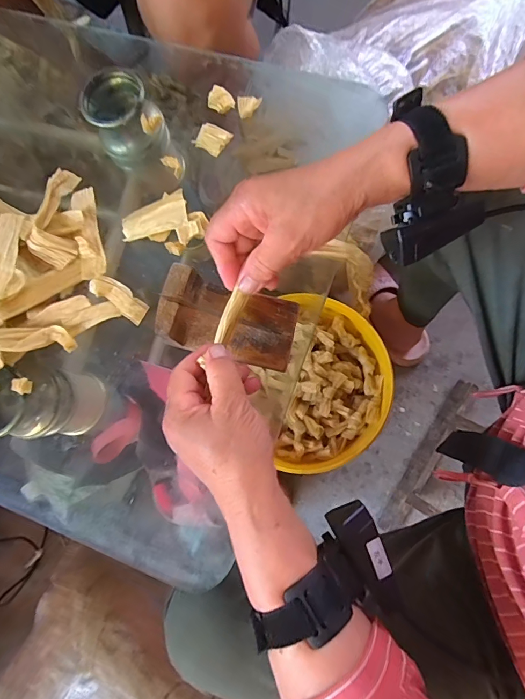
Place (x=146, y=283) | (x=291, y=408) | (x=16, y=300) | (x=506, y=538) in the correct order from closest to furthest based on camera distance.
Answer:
(x=506, y=538) < (x=16, y=300) < (x=291, y=408) < (x=146, y=283)

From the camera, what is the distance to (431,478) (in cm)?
72.4

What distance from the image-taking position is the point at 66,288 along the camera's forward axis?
38.4cm

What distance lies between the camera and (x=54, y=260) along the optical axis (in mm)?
386

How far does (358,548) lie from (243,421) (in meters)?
0.116

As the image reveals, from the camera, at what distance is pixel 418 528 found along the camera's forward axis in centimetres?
40.3

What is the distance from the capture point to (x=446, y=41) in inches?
25.27

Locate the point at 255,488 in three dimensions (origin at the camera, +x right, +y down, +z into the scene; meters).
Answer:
(-0.004, 0.089, 0.257)

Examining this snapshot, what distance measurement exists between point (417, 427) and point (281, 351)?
53.6 centimetres

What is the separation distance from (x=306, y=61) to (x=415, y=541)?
2.086 feet

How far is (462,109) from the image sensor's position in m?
0.249

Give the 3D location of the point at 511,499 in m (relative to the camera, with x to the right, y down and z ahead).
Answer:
(0.188, 0.114, 0.302)

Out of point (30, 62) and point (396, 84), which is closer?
point (396, 84)

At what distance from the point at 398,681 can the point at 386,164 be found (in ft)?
1.043

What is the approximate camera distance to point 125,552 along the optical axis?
0.343m

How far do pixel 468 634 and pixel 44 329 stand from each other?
44.9 cm

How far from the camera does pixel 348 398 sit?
604 mm

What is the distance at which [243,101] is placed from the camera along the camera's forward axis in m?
0.398

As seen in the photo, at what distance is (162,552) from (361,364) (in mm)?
387

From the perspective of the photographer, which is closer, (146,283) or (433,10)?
(433,10)

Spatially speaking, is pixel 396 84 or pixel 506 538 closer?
pixel 506 538

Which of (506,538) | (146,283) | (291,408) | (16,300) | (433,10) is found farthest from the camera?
(146,283)

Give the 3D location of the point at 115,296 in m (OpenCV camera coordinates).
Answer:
(-0.138, -0.050, 0.375)
